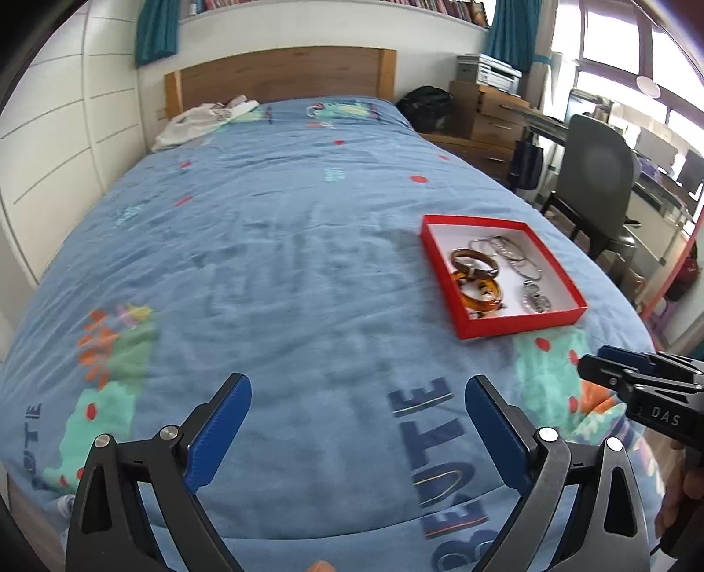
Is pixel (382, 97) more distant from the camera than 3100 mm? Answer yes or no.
no
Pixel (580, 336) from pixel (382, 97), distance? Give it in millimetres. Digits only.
1859
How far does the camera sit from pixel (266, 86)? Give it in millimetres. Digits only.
1256
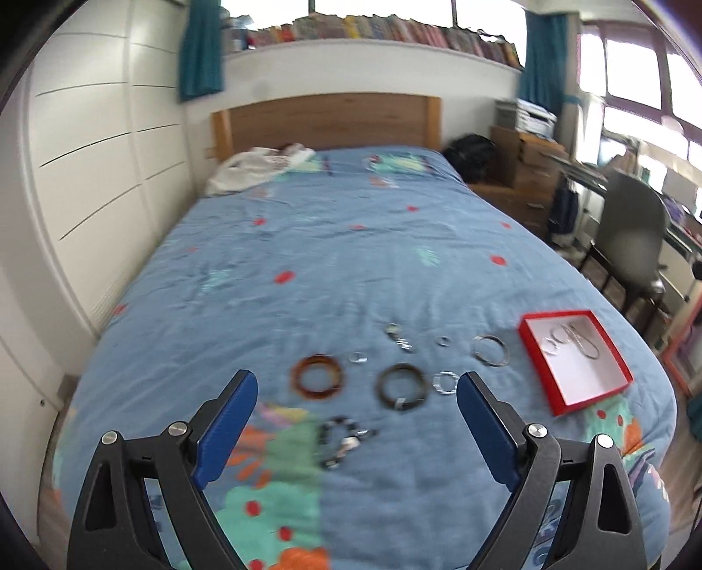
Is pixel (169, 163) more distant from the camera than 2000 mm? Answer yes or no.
no
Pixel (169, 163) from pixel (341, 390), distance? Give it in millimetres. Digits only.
1782
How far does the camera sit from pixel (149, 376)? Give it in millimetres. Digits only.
379
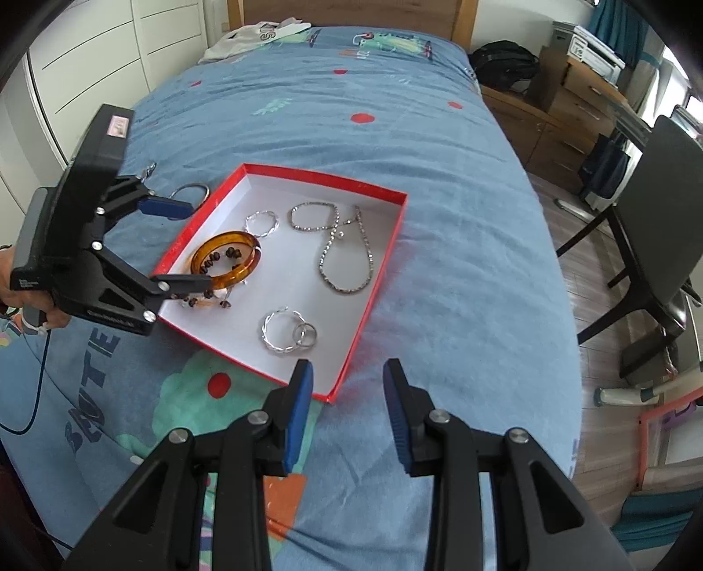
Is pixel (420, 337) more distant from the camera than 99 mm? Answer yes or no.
yes
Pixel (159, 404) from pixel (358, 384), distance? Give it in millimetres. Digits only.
181
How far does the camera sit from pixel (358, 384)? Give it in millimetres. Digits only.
198
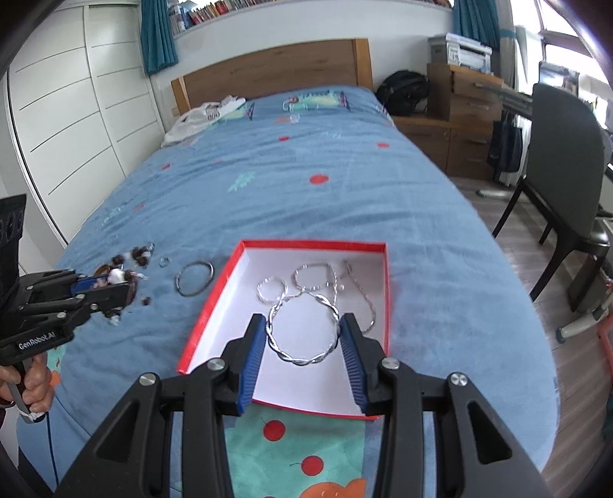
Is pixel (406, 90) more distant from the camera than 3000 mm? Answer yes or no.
no
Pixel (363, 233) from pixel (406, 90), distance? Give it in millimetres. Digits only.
1419
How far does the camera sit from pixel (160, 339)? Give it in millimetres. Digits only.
269
